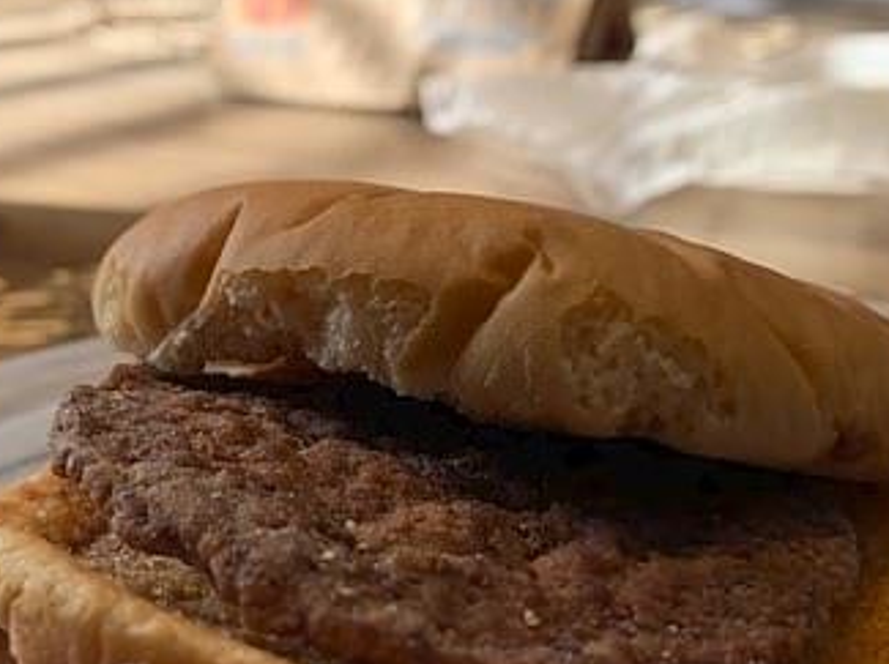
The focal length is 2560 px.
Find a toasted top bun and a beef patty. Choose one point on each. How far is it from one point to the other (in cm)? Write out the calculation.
Toasted top bun: pixel (537, 329), depth ~ 28.2 cm
Beef patty: pixel (452, 547), depth ~ 27.7 cm
Offset across the image ~ 2.6 cm
Depth offset = 28.2 - 27.7 = 0.5 cm
Total distance = sqrt(offset across the image**2 + depth offset**2) = sqrt(2.6**2 + 0.5**2) = 2.6 cm
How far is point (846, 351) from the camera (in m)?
0.302
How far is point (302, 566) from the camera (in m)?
0.265
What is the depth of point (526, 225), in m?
0.292
